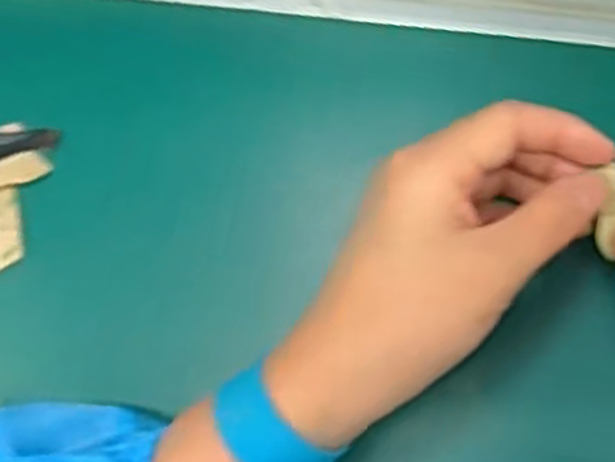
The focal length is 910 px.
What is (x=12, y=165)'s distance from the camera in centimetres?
42.8

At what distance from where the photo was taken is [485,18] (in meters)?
0.403

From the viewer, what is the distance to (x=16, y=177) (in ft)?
1.405

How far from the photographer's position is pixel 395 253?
303mm

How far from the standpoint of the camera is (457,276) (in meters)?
0.300

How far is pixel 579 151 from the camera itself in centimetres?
31.9

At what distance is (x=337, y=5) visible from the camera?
1.369 feet
